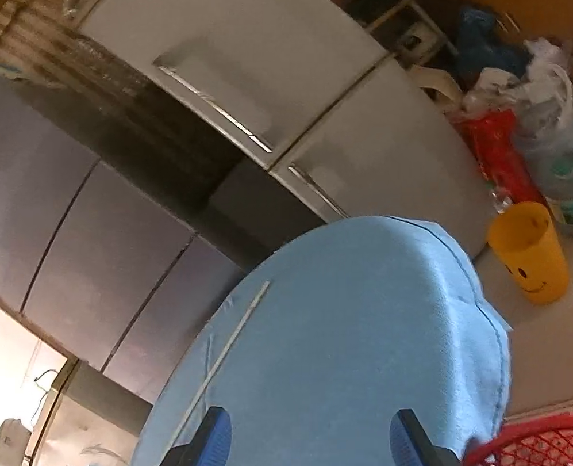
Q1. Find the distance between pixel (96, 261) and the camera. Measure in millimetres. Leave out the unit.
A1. 900

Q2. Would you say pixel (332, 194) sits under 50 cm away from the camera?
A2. no

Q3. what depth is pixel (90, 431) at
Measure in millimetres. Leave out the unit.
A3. 1082

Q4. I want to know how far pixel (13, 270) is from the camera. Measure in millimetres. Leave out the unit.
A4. 844

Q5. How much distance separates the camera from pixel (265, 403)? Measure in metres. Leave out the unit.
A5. 0.435

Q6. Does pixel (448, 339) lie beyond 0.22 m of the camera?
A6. yes

